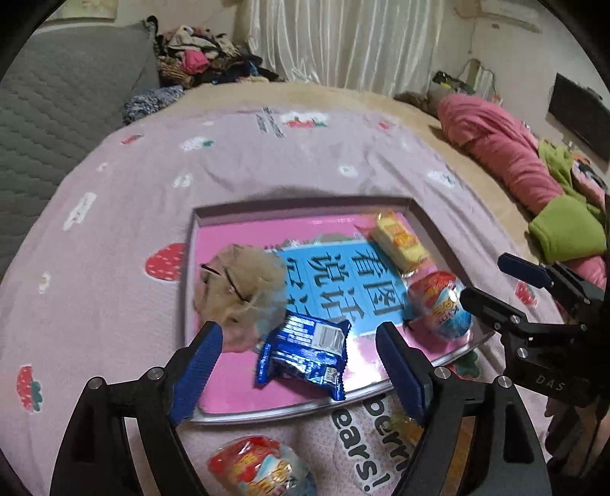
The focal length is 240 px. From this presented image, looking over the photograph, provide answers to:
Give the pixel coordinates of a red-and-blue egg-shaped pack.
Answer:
[442,305]

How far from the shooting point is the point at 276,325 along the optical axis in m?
0.191

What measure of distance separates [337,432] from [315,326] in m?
0.096

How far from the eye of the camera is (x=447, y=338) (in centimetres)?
19.1

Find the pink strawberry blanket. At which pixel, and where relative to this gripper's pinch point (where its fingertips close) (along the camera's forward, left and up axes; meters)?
(267,168), offset (0.228, 0.055, 0.185)

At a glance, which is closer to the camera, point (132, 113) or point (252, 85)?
point (132, 113)

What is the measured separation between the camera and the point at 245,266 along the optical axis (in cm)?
19.1

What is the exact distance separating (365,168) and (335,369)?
0.351 m

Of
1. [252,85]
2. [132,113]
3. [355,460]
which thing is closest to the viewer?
[355,460]

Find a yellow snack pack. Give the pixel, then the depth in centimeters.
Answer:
(400,242), 25.5 centimeters

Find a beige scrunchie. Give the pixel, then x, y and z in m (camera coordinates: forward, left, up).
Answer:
[238, 284], at (0.186, 0.051, -0.019)

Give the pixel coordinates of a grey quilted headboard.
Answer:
[57,107]

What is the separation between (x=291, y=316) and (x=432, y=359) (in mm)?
151

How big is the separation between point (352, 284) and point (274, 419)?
0.519ft

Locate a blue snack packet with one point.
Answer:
[305, 353]

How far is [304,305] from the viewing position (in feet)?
0.742

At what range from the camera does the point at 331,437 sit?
15.3cm

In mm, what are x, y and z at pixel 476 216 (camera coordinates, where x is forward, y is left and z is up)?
(362, -344, 89)

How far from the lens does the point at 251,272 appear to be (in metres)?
0.191

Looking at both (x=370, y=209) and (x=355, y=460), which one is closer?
(x=355, y=460)

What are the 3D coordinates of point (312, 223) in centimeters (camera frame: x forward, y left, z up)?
(29.8, -1.4, 4.9)

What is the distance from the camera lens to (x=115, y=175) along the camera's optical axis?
1.084 ft

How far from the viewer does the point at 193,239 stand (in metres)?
0.243
